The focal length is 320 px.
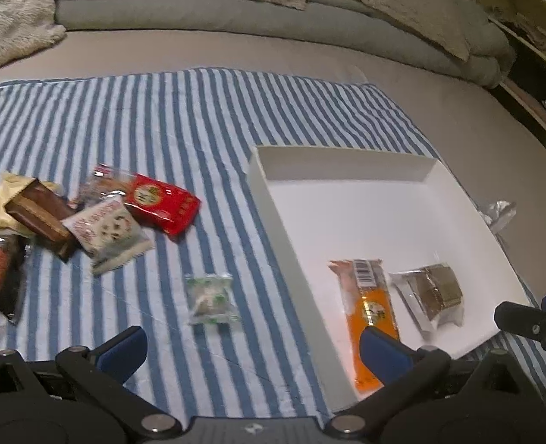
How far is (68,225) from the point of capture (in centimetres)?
25.7

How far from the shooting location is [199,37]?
2.332 feet

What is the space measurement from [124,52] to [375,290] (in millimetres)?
670

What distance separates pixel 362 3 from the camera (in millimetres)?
843

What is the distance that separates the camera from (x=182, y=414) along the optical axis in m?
0.20

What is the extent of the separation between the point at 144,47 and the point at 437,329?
2.515ft

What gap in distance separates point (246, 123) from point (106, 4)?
57.8 cm

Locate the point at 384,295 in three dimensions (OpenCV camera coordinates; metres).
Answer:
(0.107, 0.068, 0.288)

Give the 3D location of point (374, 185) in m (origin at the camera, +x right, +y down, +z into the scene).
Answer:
(0.147, -0.055, 0.452)

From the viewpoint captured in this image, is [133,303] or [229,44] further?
[229,44]

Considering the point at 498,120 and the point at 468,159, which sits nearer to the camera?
the point at 468,159

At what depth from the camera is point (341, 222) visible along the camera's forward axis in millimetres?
382

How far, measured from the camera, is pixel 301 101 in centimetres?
55.9

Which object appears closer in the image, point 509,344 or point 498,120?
point 509,344

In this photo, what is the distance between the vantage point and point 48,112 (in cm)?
37.9

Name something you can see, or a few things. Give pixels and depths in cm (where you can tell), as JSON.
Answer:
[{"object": "orange snack bar", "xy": [368, 305], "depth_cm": 27.8}, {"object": "clear-wrapped brown snack", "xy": [432, 291]}, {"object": "red pack", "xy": [161, 203], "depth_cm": 31.2}, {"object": "brown bar", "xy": [40, 214], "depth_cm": 25.0}, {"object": "shallow white box", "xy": [344, 163], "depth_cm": 41.8}, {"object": "small green-white packet", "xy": [210, 299], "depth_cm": 25.4}]

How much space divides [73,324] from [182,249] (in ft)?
0.42

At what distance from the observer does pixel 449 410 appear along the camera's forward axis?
2.18 inches
